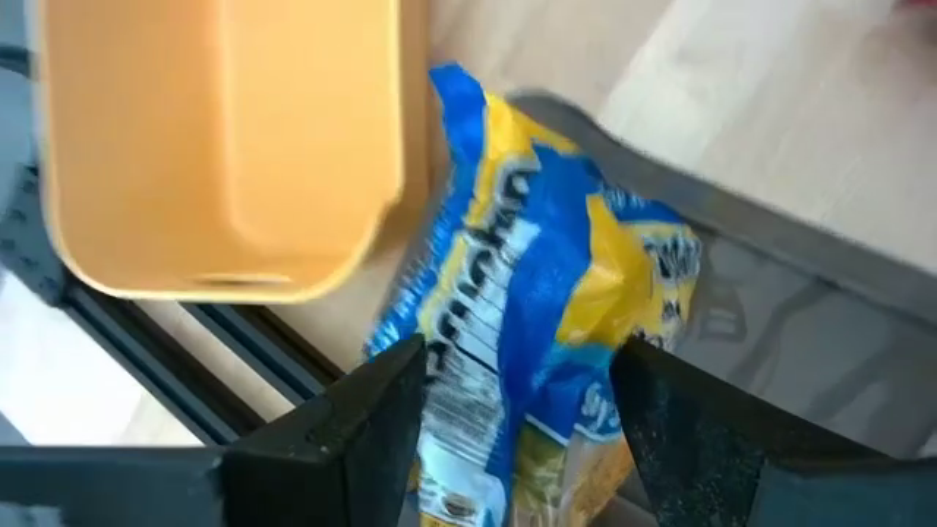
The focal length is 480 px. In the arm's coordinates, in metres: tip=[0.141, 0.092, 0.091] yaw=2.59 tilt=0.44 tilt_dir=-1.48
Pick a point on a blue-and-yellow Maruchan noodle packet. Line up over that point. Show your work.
Blue-and-yellow Maruchan noodle packet: pixel (554, 270)
Spot straight below the gripper: (516, 351)
Gap right in the picture ~ 0.010 m
Gap up in the picture ~ 0.019 m
Picture right, in the arm's axes = (cos(yaw), sin(yaw)) = (cos(2.59), sin(2.59)) = (-0.852, 0.524)
Picture up, in the arm's axes = (-sin(yaw), cos(yaw)) = (-0.524, -0.852)
Move = gap right * picture right + gap up * picture up = 0.010 * (-0.852, 0.524) + 0.019 * (-0.524, -0.852) = (-0.018, -0.011) m
Goal = tip + move = (0.141, 0.092) + (-0.018, -0.011) = (0.123, 0.081) m
Distance to move = sqrt((-0.018)**2 + (-0.011)**2) = 0.021 m
Lined up before moving (within 0.02 m)? 0.021 >= 0.02, so no
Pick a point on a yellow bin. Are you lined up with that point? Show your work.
Yellow bin: pixel (236, 107)
Spot straight below the gripper: (516, 351)
Gap right in the picture ~ -0.170 m
Gap up in the picture ~ 0.105 m
Picture right, in the arm's axes = (cos(yaw), sin(yaw)) = (cos(2.59), sin(2.59)) = (-0.852, 0.524)
Picture up, in the arm's axes = (-sin(yaw), cos(yaw)) = (-0.524, -0.852)
Move = gap right * picture right + gap up * picture up = -0.170 * (-0.852, 0.524) + 0.105 * (-0.524, -0.852) = (0.090, -0.179) m
Goal = tip + move = (0.141, 0.092) + (0.090, -0.179) = (0.231, -0.087) m
Distance to move = sqrt(0.090**2 + (-0.179)**2) = 0.200 m
Lined up (within 0.02 m)? 0.200 >= 0.02, so no
